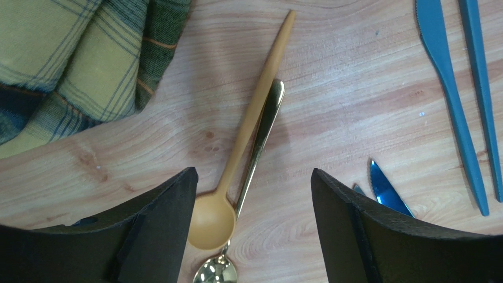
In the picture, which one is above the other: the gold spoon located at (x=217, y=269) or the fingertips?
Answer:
The fingertips.
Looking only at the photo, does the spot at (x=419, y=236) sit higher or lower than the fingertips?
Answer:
Lower.
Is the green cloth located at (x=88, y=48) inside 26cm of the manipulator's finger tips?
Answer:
Yes.
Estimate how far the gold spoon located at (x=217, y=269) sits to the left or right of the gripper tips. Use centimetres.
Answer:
3.3cm left.
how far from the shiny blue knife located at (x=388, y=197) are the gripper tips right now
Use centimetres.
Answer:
11.7cm.
